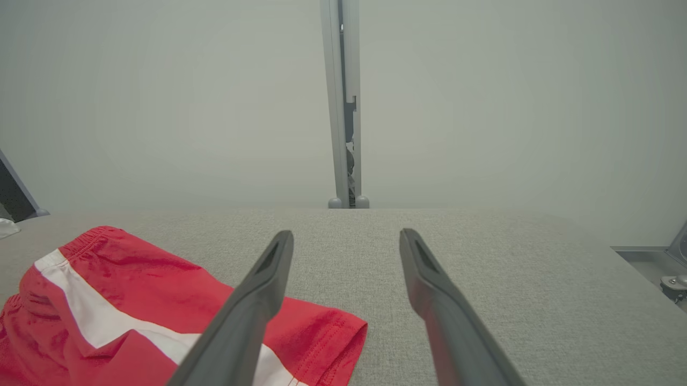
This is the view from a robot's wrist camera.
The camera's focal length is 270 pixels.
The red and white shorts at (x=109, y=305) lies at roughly 0.236 m from the camera.
